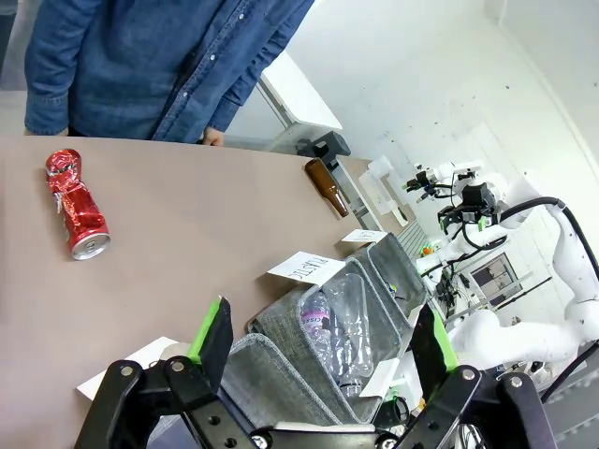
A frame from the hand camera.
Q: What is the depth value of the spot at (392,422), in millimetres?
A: 796 millimetres.
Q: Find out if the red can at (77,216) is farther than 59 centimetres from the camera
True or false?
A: False.
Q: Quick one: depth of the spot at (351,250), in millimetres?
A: 932 millimetres.
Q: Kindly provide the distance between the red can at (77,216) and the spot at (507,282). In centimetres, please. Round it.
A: 288 centimetres.
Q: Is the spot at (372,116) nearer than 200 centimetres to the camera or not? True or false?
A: False.
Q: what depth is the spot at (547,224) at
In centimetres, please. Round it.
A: 263 centimetres.
